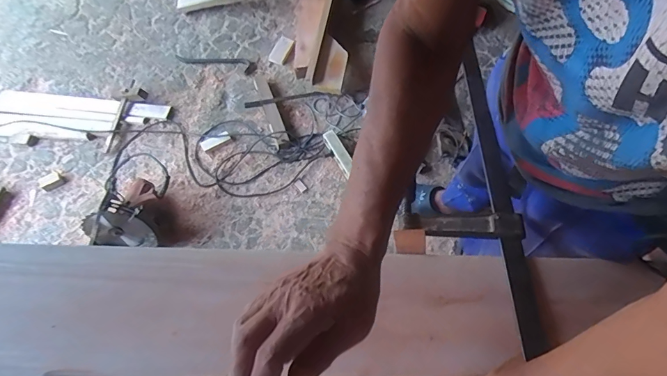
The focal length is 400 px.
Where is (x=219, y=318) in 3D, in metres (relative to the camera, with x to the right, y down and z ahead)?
(-0.129, 0.149, 0.464)

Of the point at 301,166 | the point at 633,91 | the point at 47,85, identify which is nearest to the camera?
the point at 633,91

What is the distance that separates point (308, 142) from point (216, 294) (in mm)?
985

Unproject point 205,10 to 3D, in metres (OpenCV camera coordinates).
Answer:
(-0.526, -0.733, 1.702)

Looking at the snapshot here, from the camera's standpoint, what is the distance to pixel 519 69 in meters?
0.414

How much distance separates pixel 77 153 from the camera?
56.07 inches

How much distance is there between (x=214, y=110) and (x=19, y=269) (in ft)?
3.562

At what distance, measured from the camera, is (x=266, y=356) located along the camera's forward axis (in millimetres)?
281

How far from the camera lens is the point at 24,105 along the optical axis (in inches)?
58.25

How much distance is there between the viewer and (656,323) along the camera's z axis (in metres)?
0.249

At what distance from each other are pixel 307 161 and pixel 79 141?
0.795 meters

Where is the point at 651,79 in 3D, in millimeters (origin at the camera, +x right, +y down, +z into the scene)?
(157, -53, 189)

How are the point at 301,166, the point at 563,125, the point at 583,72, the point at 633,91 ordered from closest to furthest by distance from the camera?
1. the point at 633,91
2. the point at 583,72
3. the point at 563,125
4. the point at 301,166

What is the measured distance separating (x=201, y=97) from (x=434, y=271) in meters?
1.275

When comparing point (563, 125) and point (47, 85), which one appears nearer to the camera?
point (563, 125)

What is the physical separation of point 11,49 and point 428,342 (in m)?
1.940

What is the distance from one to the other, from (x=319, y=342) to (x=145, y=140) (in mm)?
1323

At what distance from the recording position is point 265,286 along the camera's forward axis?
1.582 feet

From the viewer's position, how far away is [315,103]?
4.942 ft

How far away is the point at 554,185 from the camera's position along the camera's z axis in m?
0.412

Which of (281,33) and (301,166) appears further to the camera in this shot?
(281,33)

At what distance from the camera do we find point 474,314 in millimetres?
463

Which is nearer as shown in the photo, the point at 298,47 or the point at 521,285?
the point at 521,285
